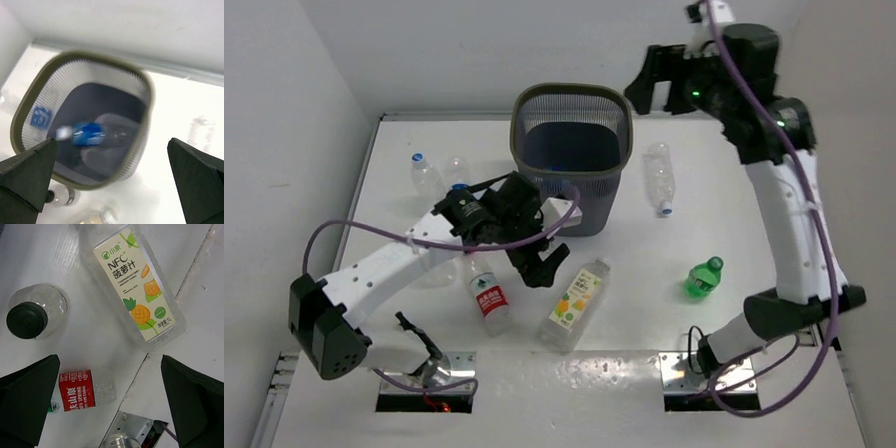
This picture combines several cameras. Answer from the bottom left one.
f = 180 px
Of the upright black-capped bottle near <35, 317> and the red-white bottle near <77, 390>, the lower depth value goes to the upright black-capped bottle.
The distance between the lens and the yellow-green bottle near <136, 289> is 23 centimetres.
The estimated distance from the upright black-capped bottle near <35, 317> to the yellow-green bottle near <136, 289> is 13 centimetres.
The depth of point <23, 253> is 27 centimetres.
The estimated distance from point <53, 260> to the red-white bottle near <77, 390> is 21 centimetres.
Depth-wise, of point <135, 365> and point <41, 268>, the nearer is point <41, 268>.
Measured point to point, point <205, 251> and point <58, 247> are 25 centimetres apart.
